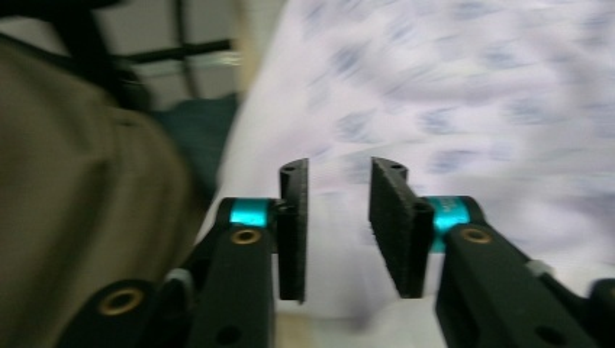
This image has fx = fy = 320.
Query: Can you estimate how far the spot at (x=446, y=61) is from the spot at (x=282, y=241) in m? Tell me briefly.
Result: The 3D distance between the spot at (x=282, y=241) and the spot at (x=446, y=61) comes to 0.239 m.
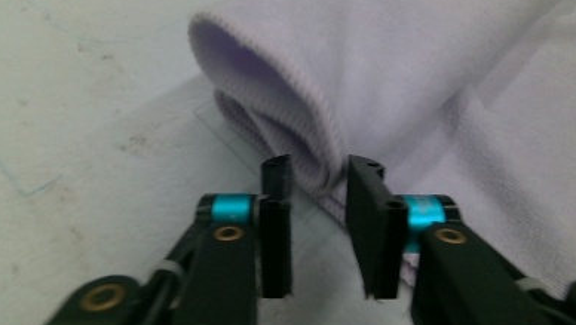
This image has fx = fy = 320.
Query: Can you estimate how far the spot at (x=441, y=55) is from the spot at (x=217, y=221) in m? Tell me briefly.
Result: The 3D distance between the spot at (x=217, y=221) and the spot at (x=441, y=55) comes to 0.119 m.
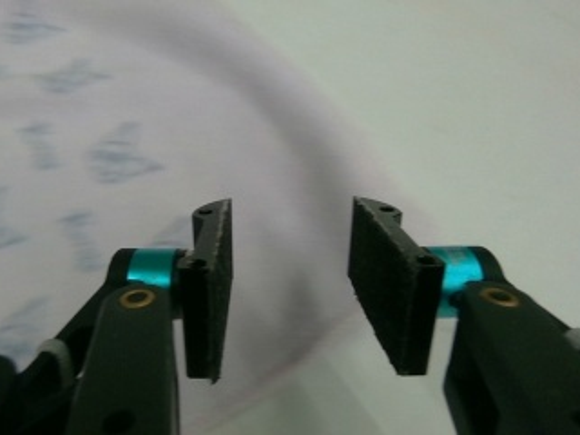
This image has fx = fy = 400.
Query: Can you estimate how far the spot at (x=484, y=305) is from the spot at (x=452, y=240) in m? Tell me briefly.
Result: The 3D distance between the spot at (x=452, y=240) and the spot at (x=484, y=305) comes to 0.090 m.
